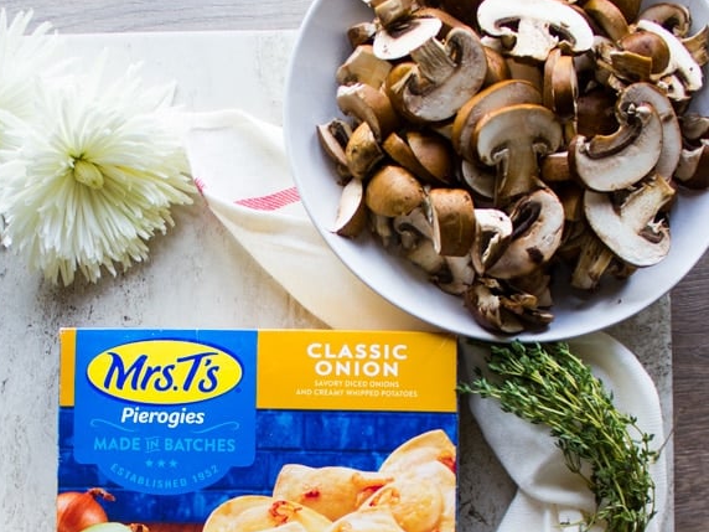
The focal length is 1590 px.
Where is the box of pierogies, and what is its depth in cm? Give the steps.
Pixel: (257, 500)
Edge pixels: (60, 492), (454, 504)
Span in the image = √((454 − 60)² + (504 − 492)²) = 394 px
Actual span ≈ 18.5 cm
Depth = focal length × actual span ÷ span in the image = 1590 × 18.5 ÷ 394 = 74.7 cm
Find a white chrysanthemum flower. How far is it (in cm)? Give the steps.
Pixel: (91, 176)
Edge pixels: (39, 270), (140, 82)
Span in the image = √((140 − 39)² + (270 − 82)²) = 213 px
Actual span ≈ 10.4 cm
Depth = focal length × actual span ÷ span in the image = 1590 × 10.4 ÷ 213 = 77.6 cm
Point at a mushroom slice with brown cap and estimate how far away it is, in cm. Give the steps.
Pixel: (533, 24)
Edge pixels: (477, 13), (593, 36)
Span in the image = √((593 − 477)² + (36 − 13)²) = 118 px
Actual span ≈ 5.3 cm
Depth = focal length × actual span ÷ span in the image = 1590 × 5.3 ÷ 118 = 71.4 cm
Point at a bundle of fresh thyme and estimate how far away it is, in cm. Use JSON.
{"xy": [593, 460], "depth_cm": 73.7}
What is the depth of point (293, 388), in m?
0.749
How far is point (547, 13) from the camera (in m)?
0.718
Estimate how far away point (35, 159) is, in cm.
75.6
